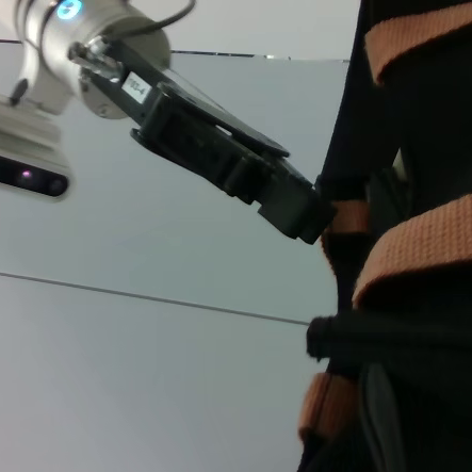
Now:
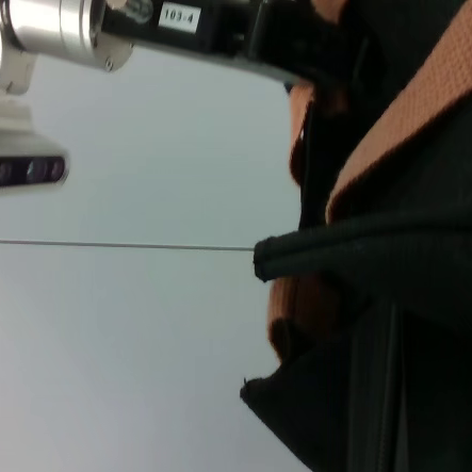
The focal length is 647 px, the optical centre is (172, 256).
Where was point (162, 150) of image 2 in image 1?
[218, 209]
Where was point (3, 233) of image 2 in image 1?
[57, 270]
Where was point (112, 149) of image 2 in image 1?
[170, 202]
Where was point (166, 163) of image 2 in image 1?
[221, 222]
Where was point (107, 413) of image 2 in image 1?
[135, 461]
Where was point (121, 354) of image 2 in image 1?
[156, 403]
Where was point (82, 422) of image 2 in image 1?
[110, 466]
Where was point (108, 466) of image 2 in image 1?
out of view
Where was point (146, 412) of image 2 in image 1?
[174, 465]
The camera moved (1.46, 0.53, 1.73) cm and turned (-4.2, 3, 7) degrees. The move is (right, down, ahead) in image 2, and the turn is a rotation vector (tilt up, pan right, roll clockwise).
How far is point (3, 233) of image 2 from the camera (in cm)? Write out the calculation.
Same point in image 1: (57, 270)
Lens distortion: small
With the camera's turn undone = (57, 270) rotated by (4.2, -3, -7) degrees = (21, 239)
Parallax in x = 21 - 3 = 18 px
Pixels from centre = 21 - 172 = -151 px
Depth = (focal length * move right - pixels from centre * move ahead) / parallax = (647 * 1.46 - (-151) * 1.73) / 18 = (944.62 - (-261.23)) / 18 = 1205.85 / 18 = 67.0 cm
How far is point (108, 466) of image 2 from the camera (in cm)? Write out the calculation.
Same point in image 1: out of view, so can't triangulate
Depth by eye: about 56.2 cm
